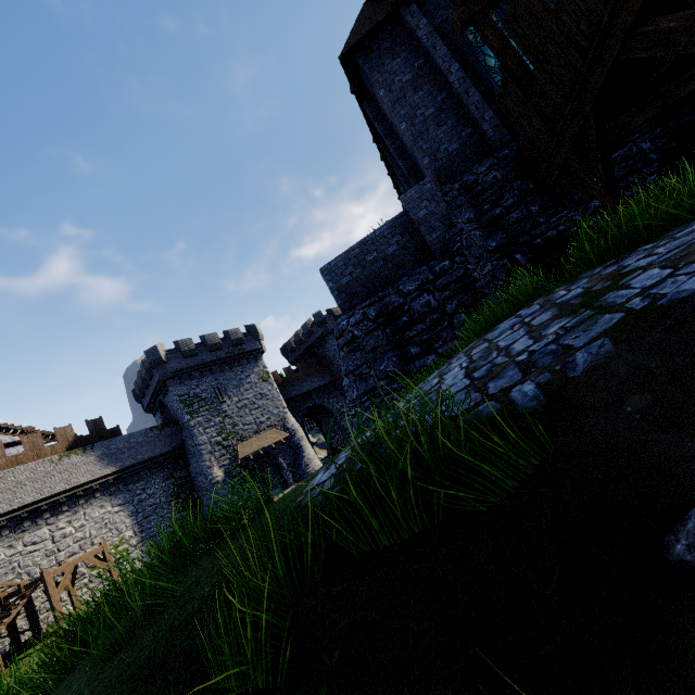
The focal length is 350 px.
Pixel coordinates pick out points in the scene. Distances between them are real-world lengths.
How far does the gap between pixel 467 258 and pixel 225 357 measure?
99.7 ft

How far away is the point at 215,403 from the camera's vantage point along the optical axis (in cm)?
3309

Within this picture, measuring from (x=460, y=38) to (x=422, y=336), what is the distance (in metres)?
9.75

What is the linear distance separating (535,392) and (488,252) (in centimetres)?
813

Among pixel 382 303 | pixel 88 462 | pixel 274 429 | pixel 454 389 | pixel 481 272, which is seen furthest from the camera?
pixel 274 429

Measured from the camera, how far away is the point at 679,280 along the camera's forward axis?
2.02 metres

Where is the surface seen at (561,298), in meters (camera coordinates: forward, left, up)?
(3.44, -2.13, 0.49)

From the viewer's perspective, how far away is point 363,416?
364 inches

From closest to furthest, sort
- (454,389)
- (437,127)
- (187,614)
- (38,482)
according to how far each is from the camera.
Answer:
(187,614) < (454,389) < (437,127) < (38,482)

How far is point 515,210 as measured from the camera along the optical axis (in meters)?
9.59

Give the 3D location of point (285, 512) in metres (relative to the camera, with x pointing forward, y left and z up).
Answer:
(2.82, 0.51, -1.33)

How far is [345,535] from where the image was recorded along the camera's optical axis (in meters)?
1.96

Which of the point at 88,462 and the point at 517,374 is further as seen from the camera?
the point at 88,462

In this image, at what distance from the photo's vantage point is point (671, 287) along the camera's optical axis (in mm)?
2012

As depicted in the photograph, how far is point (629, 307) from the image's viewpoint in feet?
7.03

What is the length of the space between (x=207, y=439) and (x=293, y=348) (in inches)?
821

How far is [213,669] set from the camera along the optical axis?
1656mm

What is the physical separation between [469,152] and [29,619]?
29.1 metres

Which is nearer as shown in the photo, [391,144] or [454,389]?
[454,389]

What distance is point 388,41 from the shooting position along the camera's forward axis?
11.8m

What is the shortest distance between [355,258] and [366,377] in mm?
4033

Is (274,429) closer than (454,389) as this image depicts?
No

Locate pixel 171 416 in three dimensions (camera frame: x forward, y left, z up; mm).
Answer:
(33375, 16948, -6623)
